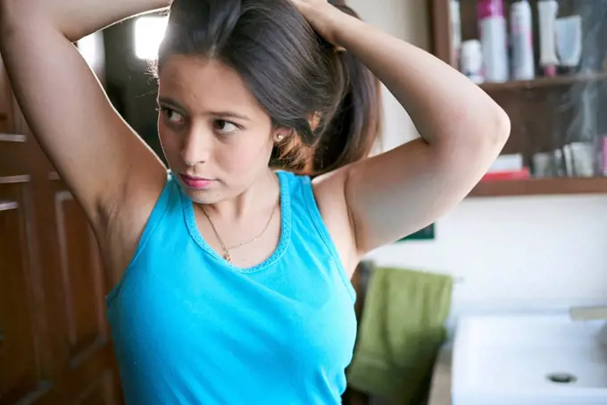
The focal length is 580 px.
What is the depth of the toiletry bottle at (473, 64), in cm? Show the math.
Edges: (473, 39), (477, 83)
True size: about 11.1 cm
Size in pixels = sqrt((477 - 473)^2 + (83 - 39)^2) = 44 px
Distance = focal length * true size / size in pixels = 580 * 11.1 / 44 = 146.3 cm
